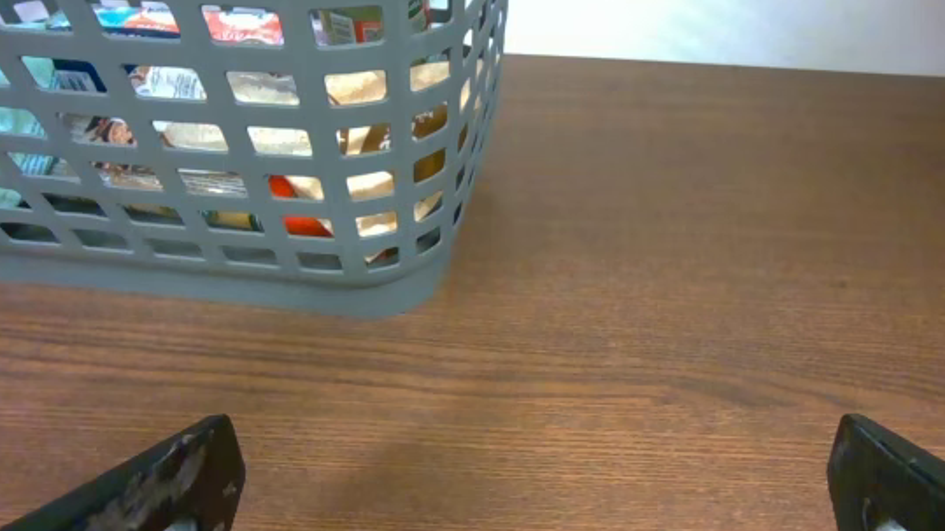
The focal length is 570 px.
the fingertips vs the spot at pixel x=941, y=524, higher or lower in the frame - Higher
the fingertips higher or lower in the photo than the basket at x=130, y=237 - Lower
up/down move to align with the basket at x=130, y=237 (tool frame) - 1.6 inches down
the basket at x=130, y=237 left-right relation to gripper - Left
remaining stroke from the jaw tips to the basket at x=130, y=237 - 6.8 inches
